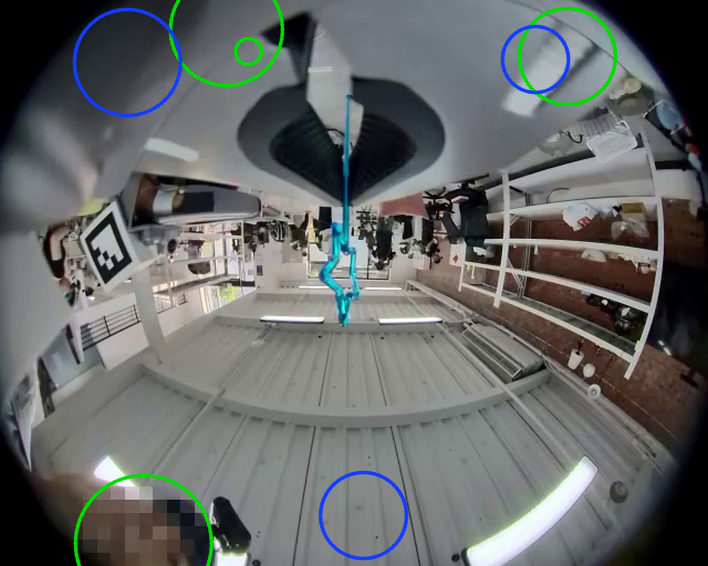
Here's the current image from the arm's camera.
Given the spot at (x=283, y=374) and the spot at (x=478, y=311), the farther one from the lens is the spot at (x=478, y=311).
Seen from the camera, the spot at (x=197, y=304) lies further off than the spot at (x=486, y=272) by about 3.49 meters.
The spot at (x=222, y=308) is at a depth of 3.69 meters.
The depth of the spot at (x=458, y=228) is 3.00 meters.
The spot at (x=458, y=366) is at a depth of 2.08 meters.
